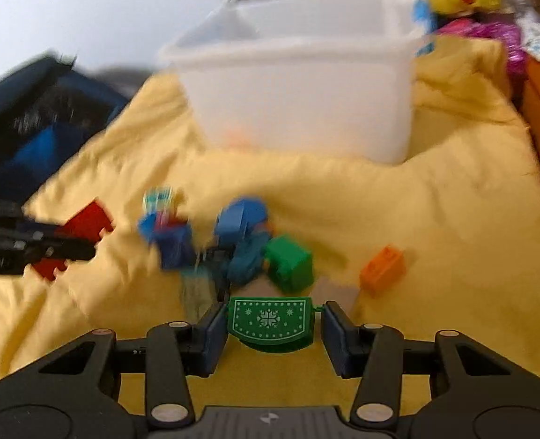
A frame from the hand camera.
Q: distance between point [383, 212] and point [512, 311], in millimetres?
135 mm
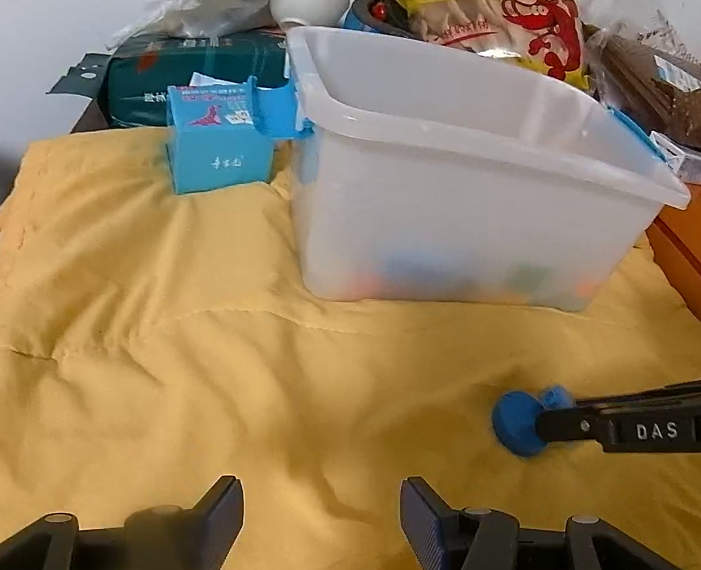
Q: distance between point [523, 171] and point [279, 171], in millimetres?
225 mm
